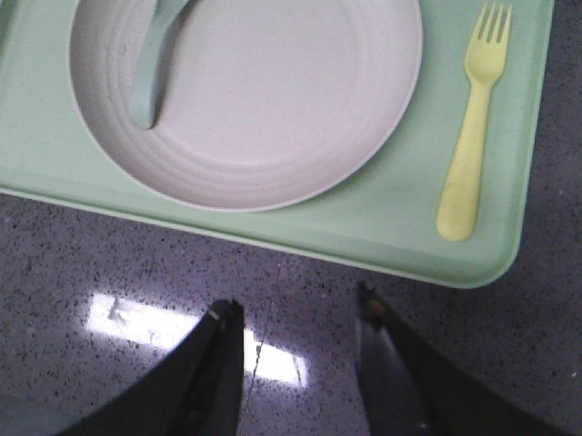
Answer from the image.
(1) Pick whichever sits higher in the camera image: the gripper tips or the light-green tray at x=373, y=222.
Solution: In the camera image, the light-green tray at x=373, y=222 appears higher than the gripper tips.
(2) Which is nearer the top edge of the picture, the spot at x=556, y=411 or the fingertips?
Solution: The fingertips are nearer the top of the picture than the spot at x=556, y=411.
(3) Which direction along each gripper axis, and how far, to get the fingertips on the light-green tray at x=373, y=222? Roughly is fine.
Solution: Move 0.05 m right, 0.04 m down and 0.17 m forward.
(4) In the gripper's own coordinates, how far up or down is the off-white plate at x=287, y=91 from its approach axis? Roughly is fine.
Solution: For the arm to point straight at the off-white plate at x=287, y=91, its up/down shift in the tool frame is 0.04 m up.
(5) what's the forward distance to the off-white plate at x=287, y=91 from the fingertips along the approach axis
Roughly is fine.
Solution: 0.22 m forward.
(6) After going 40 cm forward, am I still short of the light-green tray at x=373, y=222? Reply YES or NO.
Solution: NO
